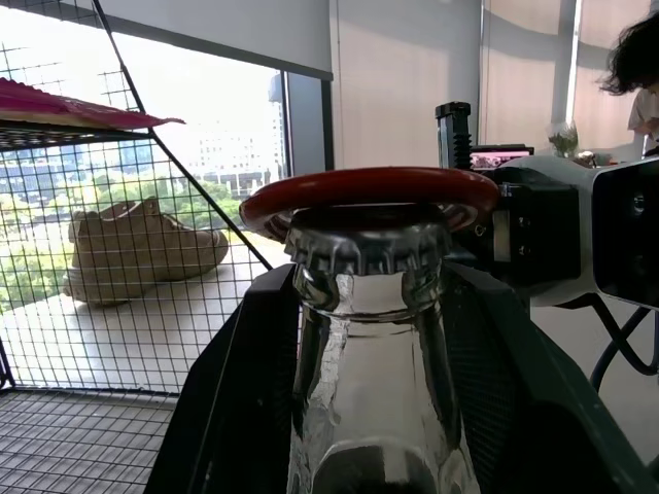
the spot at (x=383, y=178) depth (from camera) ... 6.7 cm.
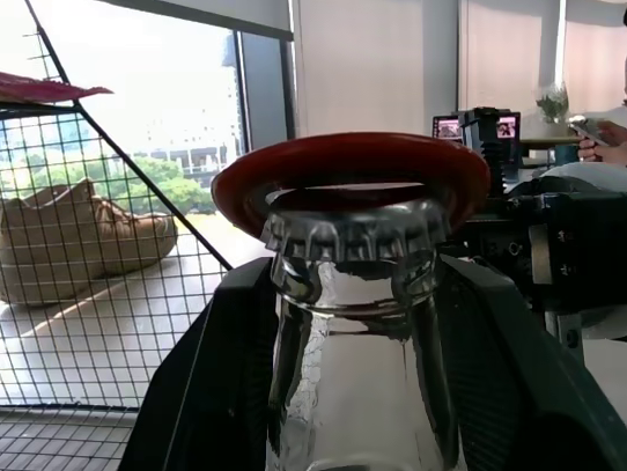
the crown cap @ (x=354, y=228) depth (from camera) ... 7.0 cm.
